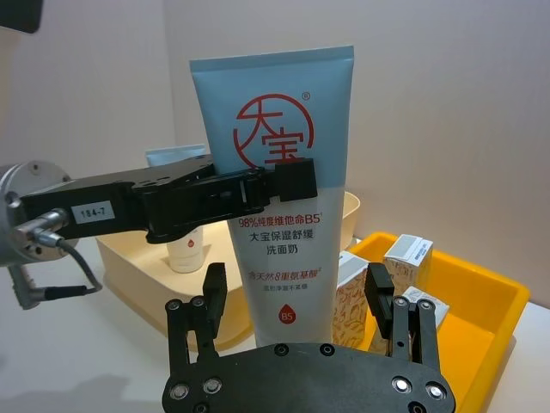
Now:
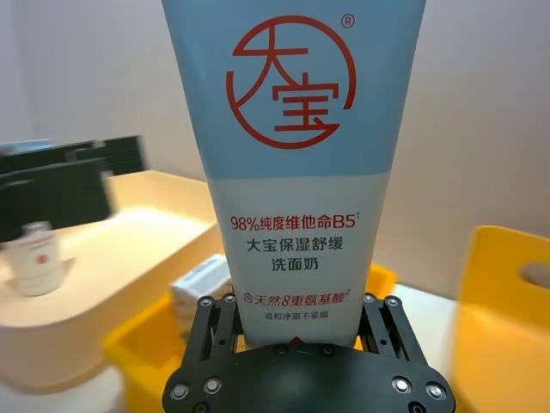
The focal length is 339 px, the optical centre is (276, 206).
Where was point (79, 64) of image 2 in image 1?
hidden
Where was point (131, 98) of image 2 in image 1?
hidden
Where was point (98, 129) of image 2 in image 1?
hidden
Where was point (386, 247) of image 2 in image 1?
[515, 261]
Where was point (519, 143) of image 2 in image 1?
out of view
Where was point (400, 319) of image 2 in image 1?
on the gripper
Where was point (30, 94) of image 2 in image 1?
[175, 104]
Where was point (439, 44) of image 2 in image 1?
out of view
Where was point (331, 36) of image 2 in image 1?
moved
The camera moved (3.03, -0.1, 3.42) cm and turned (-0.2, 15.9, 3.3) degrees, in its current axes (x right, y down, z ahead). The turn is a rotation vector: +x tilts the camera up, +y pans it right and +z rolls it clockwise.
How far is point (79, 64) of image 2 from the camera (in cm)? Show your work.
Same point in image 1: hidden, so can't triangulate
Depth ≈ 61.1 cm
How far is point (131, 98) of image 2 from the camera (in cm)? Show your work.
Same point in image 1: hidden, so can't triangulate
Depth ≈ 58.3 cm
